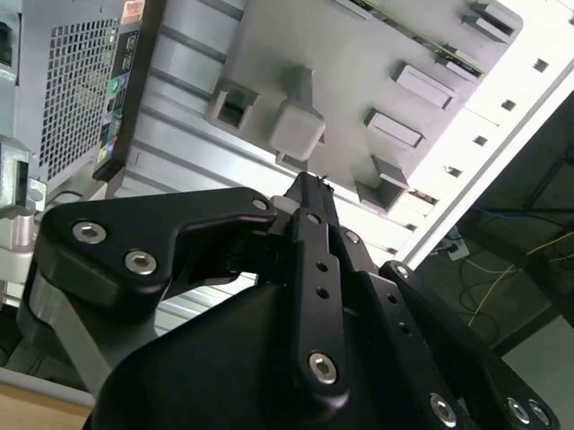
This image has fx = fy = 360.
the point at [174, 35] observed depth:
0.318 m.
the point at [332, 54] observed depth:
0.314 m.
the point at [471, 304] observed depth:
1.566 m.
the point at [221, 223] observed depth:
0.098 m.
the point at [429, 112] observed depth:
0.337 m.
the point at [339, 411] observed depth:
0.064 m.
